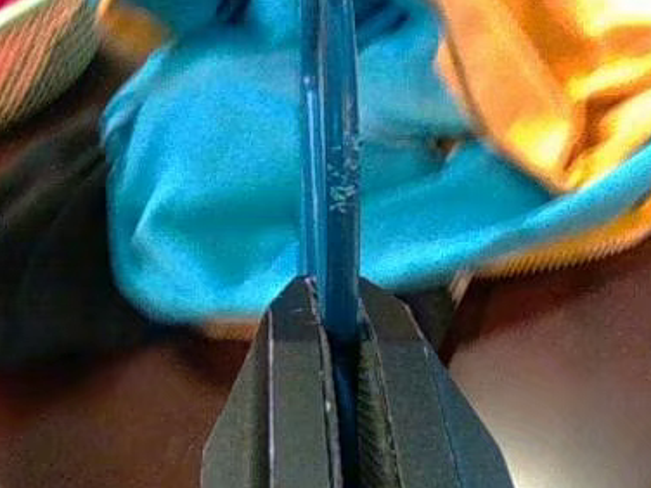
1. Point (433, 405) is less than 160 mm from camera, true? (Y/N)
Y.
2. Between point (64, 70) and point (367, 319), which is nearer the lens? Tell me briefly.
Point (367, 319), I think.
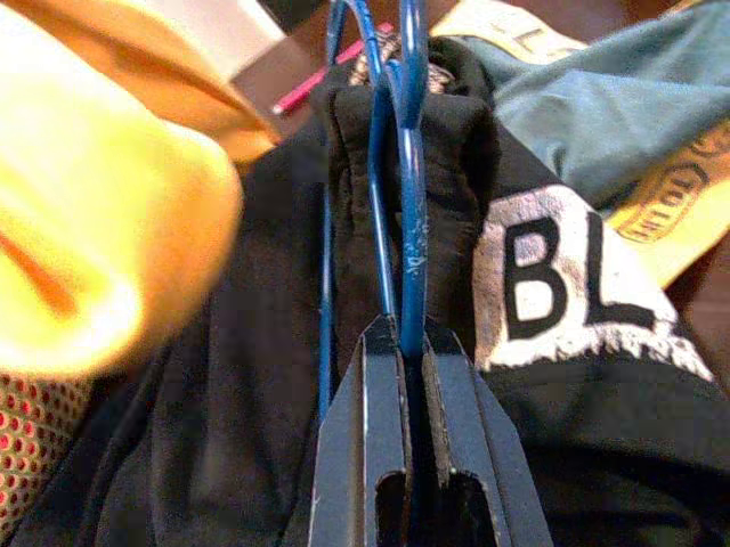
3. Point (447, 443) is less than 47 mm from camera, true? (Y/N)
N.
4. Between point (639, 408) and point (514, 529), which is nearer the lens? Tell me briefly.
Point (514, 529), I think.
